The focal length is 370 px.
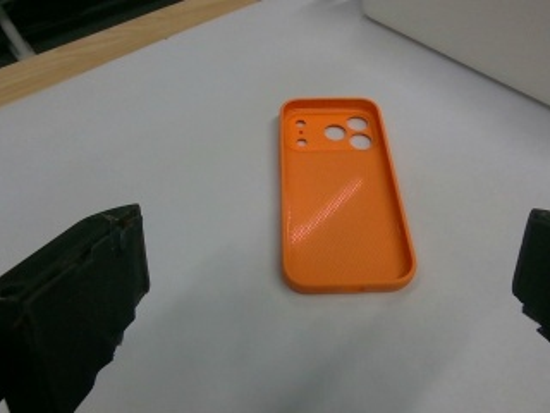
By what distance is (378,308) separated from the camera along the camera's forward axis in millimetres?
199

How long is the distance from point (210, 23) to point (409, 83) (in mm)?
212

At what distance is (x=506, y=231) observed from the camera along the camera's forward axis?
0.736ft

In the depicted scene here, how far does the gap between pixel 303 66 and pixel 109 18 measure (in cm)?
169.3

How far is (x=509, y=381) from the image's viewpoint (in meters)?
0.175

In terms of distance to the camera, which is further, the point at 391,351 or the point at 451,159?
the point at 451,159

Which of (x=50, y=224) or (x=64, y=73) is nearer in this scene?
(x=50, y=224)

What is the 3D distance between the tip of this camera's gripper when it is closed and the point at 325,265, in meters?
0.106

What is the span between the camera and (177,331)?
197 mm

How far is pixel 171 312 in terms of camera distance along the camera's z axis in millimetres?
203

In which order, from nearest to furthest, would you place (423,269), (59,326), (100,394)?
(59,326) < (100,394) < (423,269)

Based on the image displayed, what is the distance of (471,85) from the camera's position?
12.22 inches

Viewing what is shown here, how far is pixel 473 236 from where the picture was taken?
22.3 centimetres

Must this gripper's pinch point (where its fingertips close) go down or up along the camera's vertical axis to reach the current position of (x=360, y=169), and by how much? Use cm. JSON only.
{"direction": "up", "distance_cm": 3.3}

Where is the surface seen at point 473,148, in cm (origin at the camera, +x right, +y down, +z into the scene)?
(14.7, -4.2, 26.6)

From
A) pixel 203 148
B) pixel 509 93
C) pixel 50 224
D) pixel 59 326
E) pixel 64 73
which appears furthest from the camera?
pixel 64 73

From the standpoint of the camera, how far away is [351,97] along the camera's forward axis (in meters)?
0.307

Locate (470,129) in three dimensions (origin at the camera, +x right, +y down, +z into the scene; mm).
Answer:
(151, -59, 279)

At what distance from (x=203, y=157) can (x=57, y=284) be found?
8.45 inches

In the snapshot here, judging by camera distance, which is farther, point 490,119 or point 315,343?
point 490,119

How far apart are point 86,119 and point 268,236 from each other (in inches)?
7.20

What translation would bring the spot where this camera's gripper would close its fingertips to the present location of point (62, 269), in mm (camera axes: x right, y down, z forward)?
(-52, 3, -48)

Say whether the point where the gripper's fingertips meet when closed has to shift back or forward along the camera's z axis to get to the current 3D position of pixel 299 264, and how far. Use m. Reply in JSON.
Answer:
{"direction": "forward", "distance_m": 0.102}

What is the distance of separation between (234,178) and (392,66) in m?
0.185

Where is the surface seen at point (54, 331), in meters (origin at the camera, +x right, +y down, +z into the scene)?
(-0.036, 0.020, 0.062)

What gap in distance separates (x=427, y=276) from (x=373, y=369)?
0.062 m

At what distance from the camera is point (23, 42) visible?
143.1 cm
